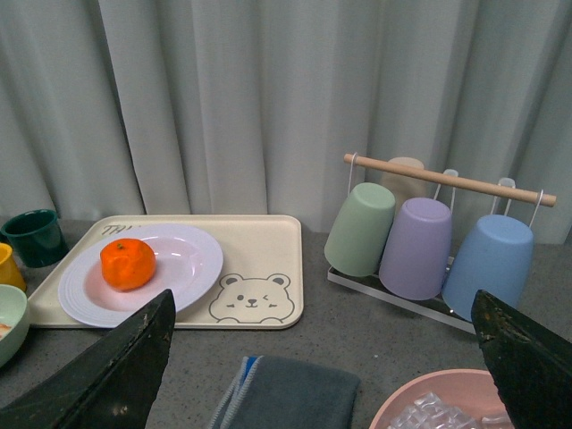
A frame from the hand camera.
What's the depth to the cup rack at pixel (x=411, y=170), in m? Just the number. 0.477
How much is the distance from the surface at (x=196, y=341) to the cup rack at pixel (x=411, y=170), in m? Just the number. 0.358
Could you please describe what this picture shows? A robot's gripper is over a tabletop with a plate holding a round fruit on a bear-decorated board, a rack of hanging cups, a folded cloth and some bowls, with a curtain behind.
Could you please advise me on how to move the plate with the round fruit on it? Please keep the plate level so that the fruit doesn't roll off.
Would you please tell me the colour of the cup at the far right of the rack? That cup is blue.
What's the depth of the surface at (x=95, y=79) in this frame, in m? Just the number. 0.541
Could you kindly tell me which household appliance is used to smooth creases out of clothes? An iron.
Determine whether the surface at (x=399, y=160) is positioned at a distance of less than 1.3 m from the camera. yes
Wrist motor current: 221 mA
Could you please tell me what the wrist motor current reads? It reads 221 mA.
